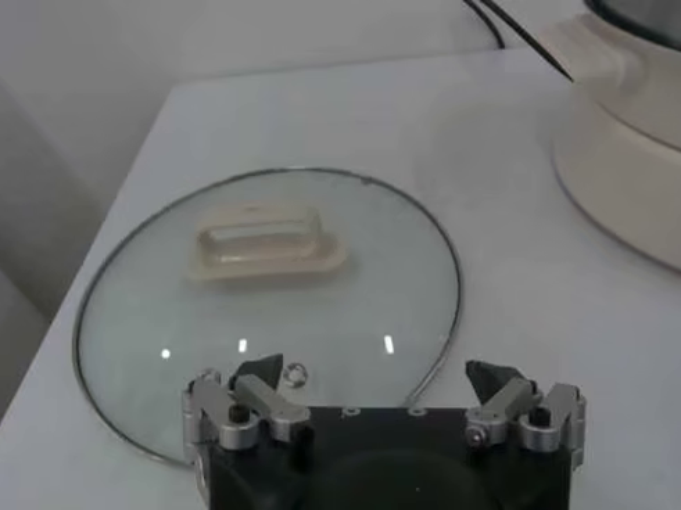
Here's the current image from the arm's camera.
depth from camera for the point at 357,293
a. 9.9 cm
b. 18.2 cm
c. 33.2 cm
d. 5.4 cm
c
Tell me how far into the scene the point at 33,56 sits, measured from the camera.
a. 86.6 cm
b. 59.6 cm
b
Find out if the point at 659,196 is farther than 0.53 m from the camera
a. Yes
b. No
b
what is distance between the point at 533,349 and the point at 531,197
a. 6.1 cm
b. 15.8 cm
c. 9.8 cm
b
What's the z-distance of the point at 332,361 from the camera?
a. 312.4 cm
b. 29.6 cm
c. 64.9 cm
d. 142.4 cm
b
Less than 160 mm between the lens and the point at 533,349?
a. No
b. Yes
a
